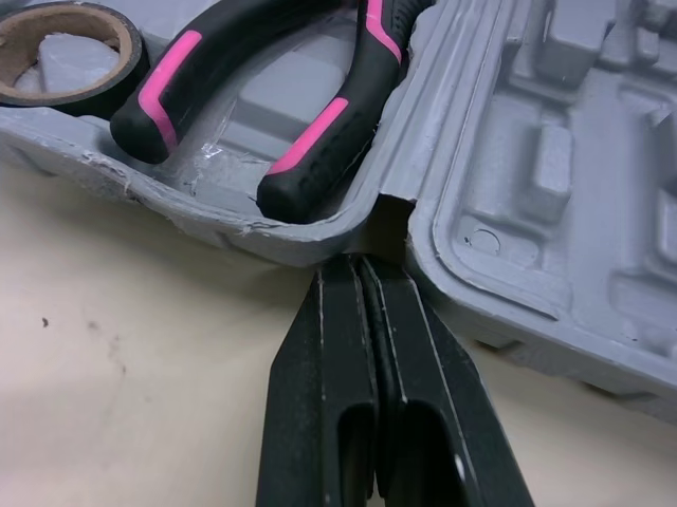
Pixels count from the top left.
**Checking: how far is the spot at column 141, row 92 from my camera right now?**
8.5 cm

**Checking: how far is the spot at column 583, row 435 from my camera right now?**
8.8 cm

**Checking: how far is the spot at column 95, row 357 from my camera right now?**
8.8 cm

